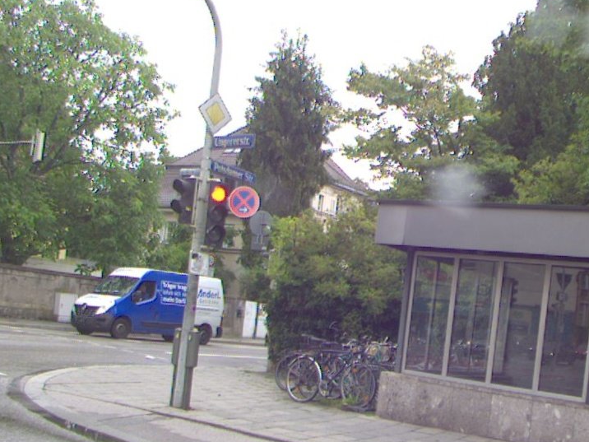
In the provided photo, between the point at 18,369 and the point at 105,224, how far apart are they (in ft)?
62.5

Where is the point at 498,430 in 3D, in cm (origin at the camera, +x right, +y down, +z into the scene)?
(274, 271, 1050)

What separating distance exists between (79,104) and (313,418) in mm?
23811

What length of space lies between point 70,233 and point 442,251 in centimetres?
2371

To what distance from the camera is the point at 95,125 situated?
33.7 m

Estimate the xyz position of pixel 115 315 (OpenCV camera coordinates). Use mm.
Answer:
(-5748, 3024, 27235)

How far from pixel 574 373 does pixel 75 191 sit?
2325cm

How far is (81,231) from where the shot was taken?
33657 mm

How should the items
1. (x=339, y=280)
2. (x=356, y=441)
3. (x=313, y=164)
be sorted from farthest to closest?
(x=313, y=164) → (x=339, y=280) → (x=356, y=441)

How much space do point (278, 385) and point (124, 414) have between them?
5.34 m

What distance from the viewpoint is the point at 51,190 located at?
33.4m

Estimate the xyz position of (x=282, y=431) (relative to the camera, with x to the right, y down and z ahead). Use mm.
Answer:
(-147, 2474, 9782)

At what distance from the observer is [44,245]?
32880 mm

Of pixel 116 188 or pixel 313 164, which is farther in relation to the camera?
pixel 313 164

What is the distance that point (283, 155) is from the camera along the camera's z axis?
48.5 m

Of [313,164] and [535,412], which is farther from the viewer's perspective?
[313,164]

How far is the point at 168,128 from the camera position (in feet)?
117

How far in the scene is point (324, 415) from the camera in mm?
11548

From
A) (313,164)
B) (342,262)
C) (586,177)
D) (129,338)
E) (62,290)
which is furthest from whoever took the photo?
(313,164)

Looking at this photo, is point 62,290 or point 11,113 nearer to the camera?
point 11,113

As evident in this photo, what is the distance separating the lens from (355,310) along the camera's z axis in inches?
679

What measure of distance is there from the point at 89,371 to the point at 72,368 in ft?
2.44

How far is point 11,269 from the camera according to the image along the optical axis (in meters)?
31.4
